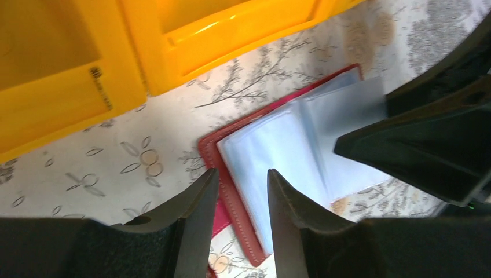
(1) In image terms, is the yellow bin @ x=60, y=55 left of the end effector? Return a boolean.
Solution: true
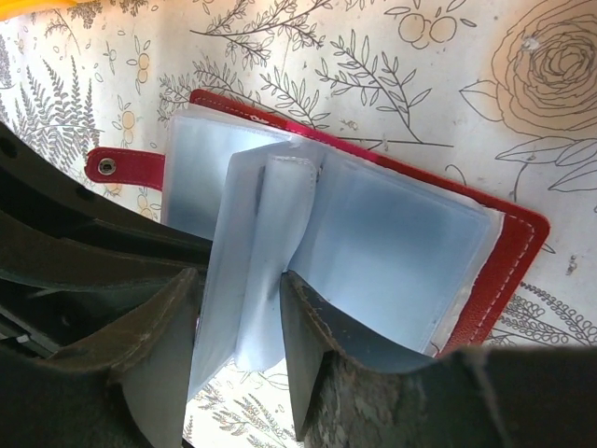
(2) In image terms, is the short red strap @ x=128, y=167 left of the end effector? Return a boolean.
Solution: true
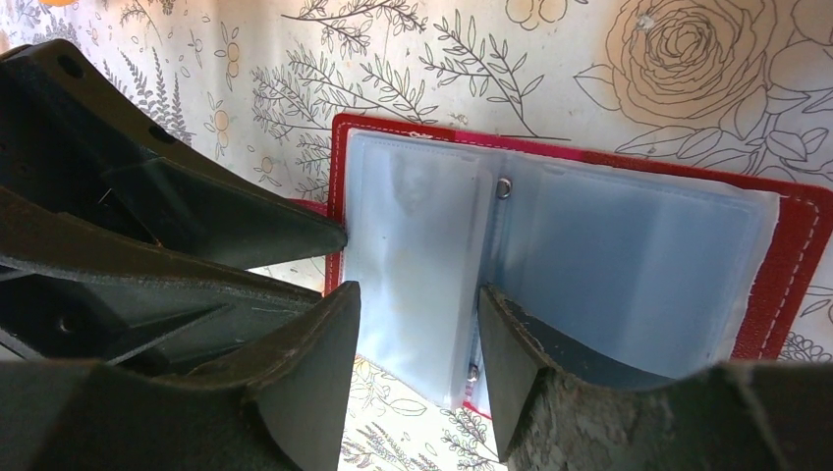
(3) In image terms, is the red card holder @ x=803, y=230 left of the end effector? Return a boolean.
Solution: false
